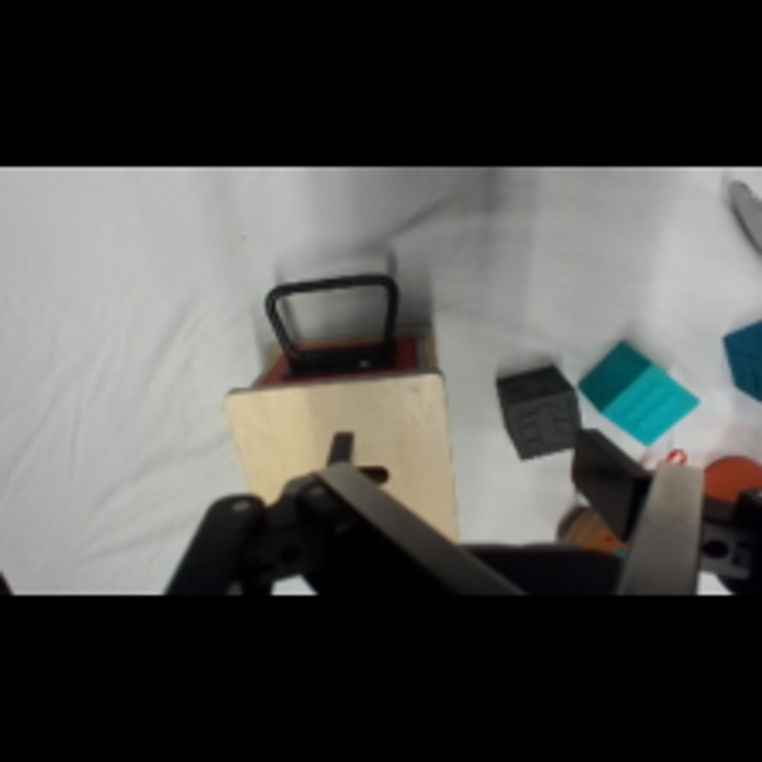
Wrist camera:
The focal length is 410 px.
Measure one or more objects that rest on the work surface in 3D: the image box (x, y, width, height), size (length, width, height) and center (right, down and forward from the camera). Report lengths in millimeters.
teal cube: [578, 344, 123, 102], [65, 56, 52], [220, 9, 362] mm
black cube: [497, 367, 85, 92], [61, 61, 53], [138, 25, 371] mm

